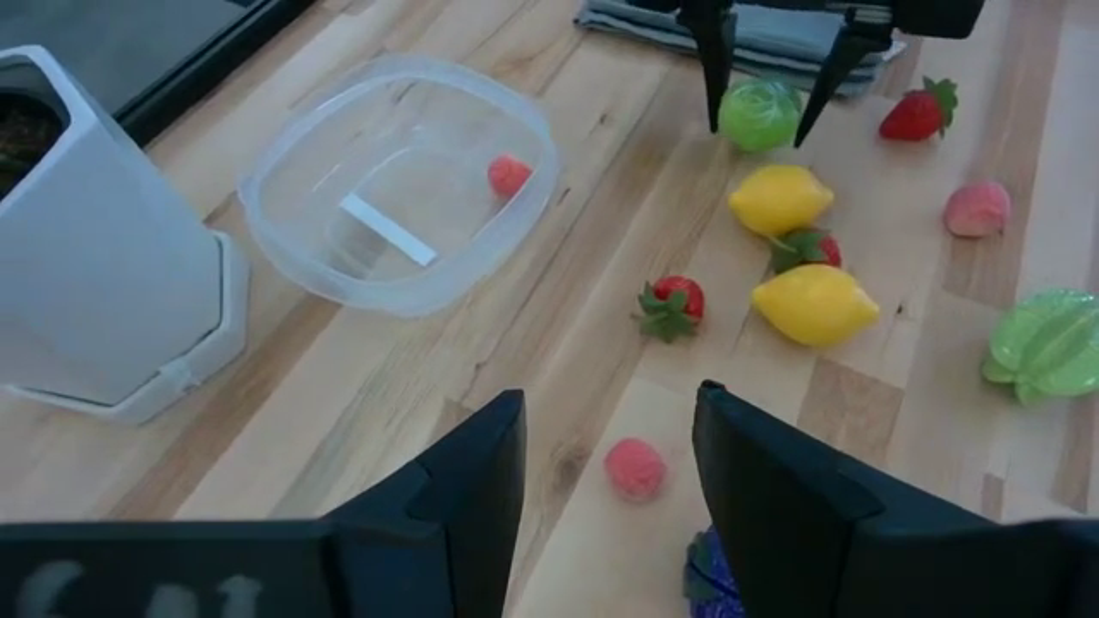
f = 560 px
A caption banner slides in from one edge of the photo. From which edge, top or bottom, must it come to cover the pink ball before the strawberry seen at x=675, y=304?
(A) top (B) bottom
B
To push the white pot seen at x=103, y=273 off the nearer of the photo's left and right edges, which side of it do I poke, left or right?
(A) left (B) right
B
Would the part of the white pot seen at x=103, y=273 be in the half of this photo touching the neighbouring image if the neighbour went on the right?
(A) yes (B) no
B
